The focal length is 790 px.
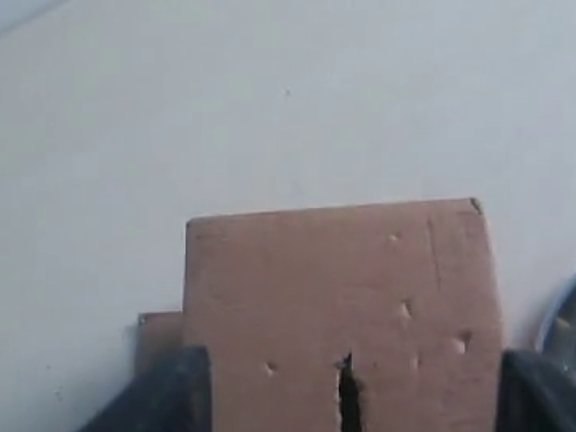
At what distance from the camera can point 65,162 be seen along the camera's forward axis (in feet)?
1.678

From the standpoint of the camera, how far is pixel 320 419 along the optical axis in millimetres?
315

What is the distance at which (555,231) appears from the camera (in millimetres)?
447

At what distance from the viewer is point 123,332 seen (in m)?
0.458

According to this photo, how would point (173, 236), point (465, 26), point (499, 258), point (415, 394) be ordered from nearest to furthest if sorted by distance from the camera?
point (415, 394)
point (499, 258)
point (173, 236)
point (465, 26)

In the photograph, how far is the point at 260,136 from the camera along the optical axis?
19.71 inches

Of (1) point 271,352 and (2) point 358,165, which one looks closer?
(1) point 271,352

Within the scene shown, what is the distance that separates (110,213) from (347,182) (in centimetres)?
14.4

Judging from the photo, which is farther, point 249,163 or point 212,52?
point 212,52

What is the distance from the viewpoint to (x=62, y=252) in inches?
19.08

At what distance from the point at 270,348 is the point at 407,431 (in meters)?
0.064

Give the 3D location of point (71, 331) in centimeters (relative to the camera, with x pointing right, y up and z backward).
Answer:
(-12.1, -6.5, -46.3)

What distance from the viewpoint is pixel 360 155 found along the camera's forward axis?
485 millimetres

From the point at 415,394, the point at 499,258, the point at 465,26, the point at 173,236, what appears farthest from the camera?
the point at 465,26

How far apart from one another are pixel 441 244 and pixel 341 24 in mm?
239

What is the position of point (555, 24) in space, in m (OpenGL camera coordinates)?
(0.175, 0.125, -0.507)

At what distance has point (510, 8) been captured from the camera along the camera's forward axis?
1.696ft

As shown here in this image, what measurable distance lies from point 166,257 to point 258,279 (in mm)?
143

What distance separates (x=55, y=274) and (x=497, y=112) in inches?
11.15

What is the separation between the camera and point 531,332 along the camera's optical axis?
0.424 metres

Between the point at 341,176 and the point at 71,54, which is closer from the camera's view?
the point at 341,176

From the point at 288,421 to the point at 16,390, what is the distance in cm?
20.0

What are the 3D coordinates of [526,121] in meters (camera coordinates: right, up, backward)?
(0.147, 0.058, -0.479)
